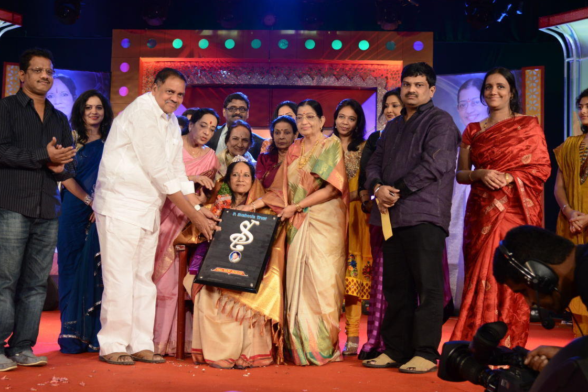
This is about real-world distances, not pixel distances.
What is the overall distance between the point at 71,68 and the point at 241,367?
6787mm

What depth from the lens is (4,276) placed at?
345 cm

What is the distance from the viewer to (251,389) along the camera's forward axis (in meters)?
3.13

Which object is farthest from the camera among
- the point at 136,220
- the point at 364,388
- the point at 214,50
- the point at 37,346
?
the point at 214,50

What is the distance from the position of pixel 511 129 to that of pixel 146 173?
223 centimetres

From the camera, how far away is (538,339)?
223 inches

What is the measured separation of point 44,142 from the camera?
146 inches

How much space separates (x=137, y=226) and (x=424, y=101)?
6.27 ft

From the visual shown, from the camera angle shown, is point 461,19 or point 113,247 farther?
point 461,19

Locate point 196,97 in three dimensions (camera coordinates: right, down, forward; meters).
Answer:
(-1.37, -1.39, 9.23)

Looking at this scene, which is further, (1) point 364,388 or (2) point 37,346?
(2) point 37,346

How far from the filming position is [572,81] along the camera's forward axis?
28.7 ft

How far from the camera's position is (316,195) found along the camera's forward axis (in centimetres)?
422

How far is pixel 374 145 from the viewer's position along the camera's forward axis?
4621mm

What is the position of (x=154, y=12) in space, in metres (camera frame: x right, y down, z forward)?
(-1.77, -2.32, 8.29)

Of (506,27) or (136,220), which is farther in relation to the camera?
(506,27)

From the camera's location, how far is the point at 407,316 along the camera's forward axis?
157 inches

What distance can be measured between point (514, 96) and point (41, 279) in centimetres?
304

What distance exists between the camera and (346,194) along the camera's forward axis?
14.4 feet

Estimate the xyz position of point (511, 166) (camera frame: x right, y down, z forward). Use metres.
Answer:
(1.30, -0.17, 4.06)

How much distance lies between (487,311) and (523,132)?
111cm

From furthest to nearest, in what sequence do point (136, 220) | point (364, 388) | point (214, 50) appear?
1. point (214, 50)
2. point (136, 220)
3. point (364, 388)

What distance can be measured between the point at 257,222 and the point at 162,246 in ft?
2.25
